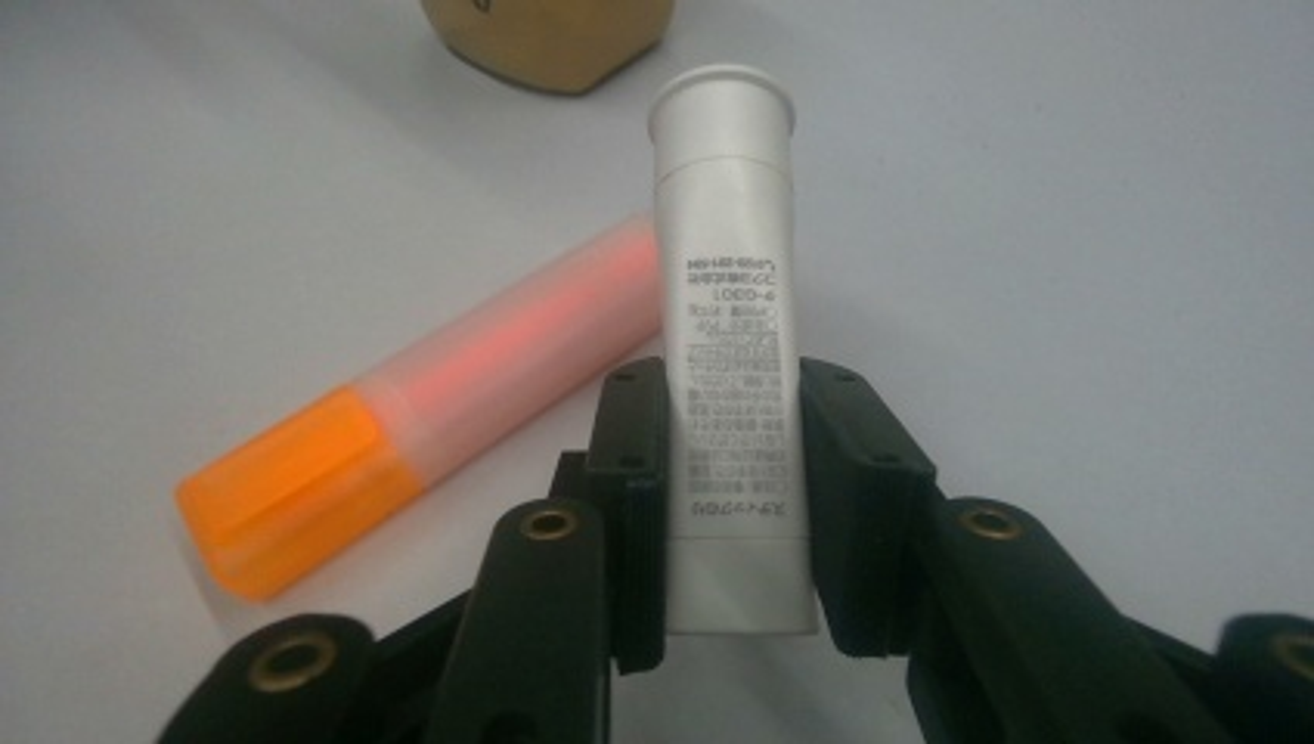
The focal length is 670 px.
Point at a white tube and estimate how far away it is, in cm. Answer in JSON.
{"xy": [729, 339], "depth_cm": 8.3}
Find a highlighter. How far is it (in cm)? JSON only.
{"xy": [419, 407], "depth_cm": 12.7}
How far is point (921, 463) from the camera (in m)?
0.072
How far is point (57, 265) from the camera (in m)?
0.171
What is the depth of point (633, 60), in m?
0.223
